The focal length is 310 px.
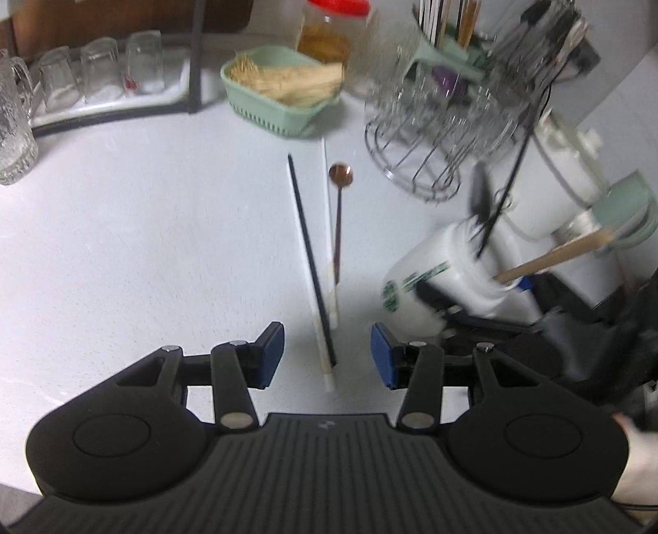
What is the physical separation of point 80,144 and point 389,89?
0.411 m

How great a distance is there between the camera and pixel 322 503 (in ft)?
0.125

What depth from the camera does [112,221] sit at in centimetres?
25.2

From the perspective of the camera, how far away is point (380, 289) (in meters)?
0.320

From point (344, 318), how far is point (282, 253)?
88 mm

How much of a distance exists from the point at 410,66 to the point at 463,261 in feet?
1.204

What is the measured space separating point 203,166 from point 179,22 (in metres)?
0.213

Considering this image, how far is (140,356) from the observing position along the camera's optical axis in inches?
8.40

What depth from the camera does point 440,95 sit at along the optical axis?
347 mm

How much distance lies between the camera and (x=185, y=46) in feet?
1.202

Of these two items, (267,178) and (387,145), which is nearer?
(267,178)

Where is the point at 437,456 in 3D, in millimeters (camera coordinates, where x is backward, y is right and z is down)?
(-47, 21, 38)

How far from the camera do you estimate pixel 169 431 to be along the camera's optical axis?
0.167 ft

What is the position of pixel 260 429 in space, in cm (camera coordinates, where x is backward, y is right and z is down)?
(-5.7, -1.4, 3.6)

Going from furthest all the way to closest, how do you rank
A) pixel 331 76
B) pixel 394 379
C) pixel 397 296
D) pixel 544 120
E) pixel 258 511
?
1. pixel 544 120
2. pixel 331 76
3. pixel 397 296
4. pixel 394 379
5. pixel 258 511

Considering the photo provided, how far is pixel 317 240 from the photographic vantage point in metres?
0.321

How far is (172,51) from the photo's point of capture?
35.9 centimetres

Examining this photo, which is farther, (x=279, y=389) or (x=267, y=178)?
(x=267, y=178)

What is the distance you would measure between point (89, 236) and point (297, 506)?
31.0cm

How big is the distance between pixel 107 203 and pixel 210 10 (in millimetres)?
278

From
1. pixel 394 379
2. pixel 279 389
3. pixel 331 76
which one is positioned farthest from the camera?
pixel 331 76

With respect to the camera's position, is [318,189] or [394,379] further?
[318,189]

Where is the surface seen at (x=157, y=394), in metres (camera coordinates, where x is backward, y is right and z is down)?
(-0.062, -0.042, 0.034)
